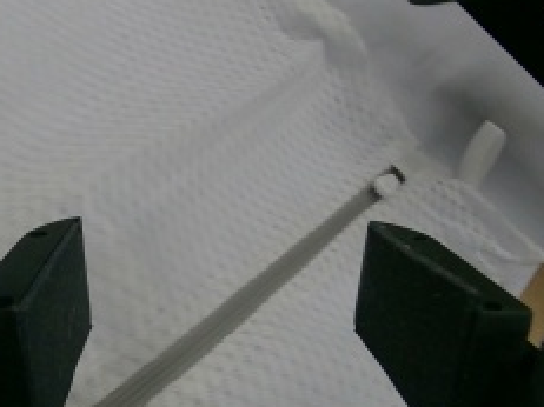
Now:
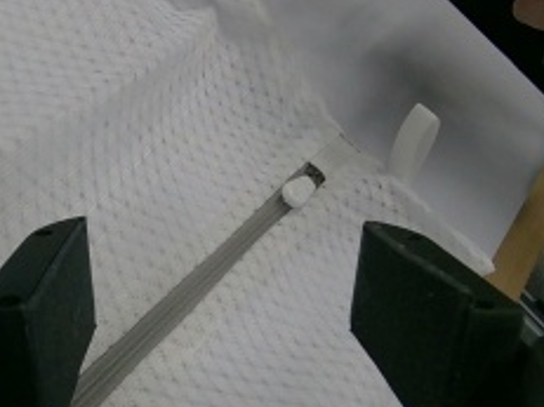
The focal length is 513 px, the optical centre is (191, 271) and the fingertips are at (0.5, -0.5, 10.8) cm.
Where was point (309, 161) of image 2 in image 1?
[393, 164]
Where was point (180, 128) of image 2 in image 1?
[288, 134]
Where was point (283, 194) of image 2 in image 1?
[375, 185]
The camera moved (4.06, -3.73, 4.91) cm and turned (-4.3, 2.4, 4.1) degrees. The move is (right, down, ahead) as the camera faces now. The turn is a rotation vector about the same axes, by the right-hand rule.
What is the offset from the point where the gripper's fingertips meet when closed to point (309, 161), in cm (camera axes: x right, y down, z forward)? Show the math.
Same point in image 1: (393, 164)
Lens distortion: small
Corrected for the turn = (393, 164) rotated by (4.3, -2.4, -4.1) degrees = (363, 112)
Disparity in x = 363 - 309 = 54 px
Pixels from centre = 363 - 191 = 172 px
Depth = (focal length · move right - pixels from centre · move ahead) / disparity = (513 · 4.06 - 172 · 4.91) / 54 = (2082.78 - 844.52) / 54 = 1238.26 / 54 = 22.9 cm
Right of the camera = (x - centre x) · depth / focal length = (309 - 191) · 22.9 / 513 = 5.3 cm
Down from the camera = (y - centre y) · depth / focal length = (161 - 271) · 22.9 / 513 = -4.9 cm
Offset = (right, down, depth) - fingertips = (5.3, -4.9, 22.9) - (0.5, -0.5, 10.8) = (4.8, -4.4, 12.1) cm
Is that point where the fingertips would close? no
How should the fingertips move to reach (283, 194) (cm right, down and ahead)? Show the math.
Same point in image 1: (375, 185)
Lens distortion: small
Corrected for the turn = (375, 185) rotated by (4.3, -2.4, -4.1) degrees = (346, 134)
Disparity in x = 346 - 283 = 63 px
Pixels from centre = 346 - 191 = 155 px
Depth = (focal length · move right - pixels from centre · move ahead) / disparity = (513 · 4.06 - 155 · 4.91) / 63 = (2082.78 - 761.05) / 63 = 1321.73 / 63 = 21.0 cm
Right of the camera = (x - centre x) · depth / focal length = (283 - 191) · 21.0 / 513 = 3.8 cm
Down from the camera = (y - centre y) · depth / focal length = (194 - 271) · 21.0 / 513 = -3.2 cm
Offset = (right, down, depth) - fingertips = (3.8, -3.2, 21.0) - (0.5, -0.5, 10.8) = (3.3, -2.7, 10.2) cm
Is that point where the fingertips would close? no
